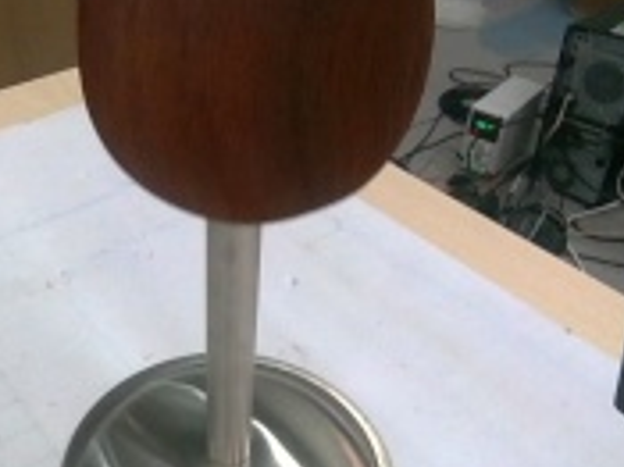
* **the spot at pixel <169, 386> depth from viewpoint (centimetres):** 37.9
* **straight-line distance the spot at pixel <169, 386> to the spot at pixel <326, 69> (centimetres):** 25.1
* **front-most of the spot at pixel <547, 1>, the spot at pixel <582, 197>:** spot at pixel <582, 197>
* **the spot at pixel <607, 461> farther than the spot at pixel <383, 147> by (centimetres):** 19.6
